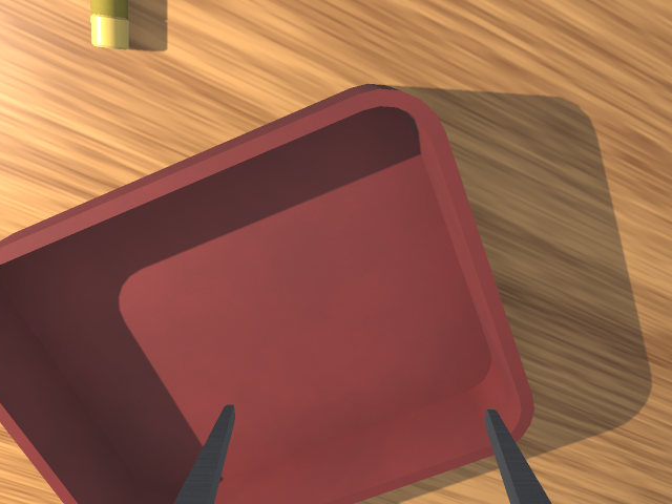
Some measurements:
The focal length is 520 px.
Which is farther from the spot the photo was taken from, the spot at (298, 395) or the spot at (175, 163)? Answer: spot at (298, 395)
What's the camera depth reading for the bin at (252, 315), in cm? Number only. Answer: 29.5
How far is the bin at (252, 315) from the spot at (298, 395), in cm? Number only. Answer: 5.9
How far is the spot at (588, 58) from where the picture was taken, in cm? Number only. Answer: 25.7
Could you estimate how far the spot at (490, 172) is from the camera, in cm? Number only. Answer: 27.5
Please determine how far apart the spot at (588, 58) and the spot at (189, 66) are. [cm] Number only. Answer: 19.5
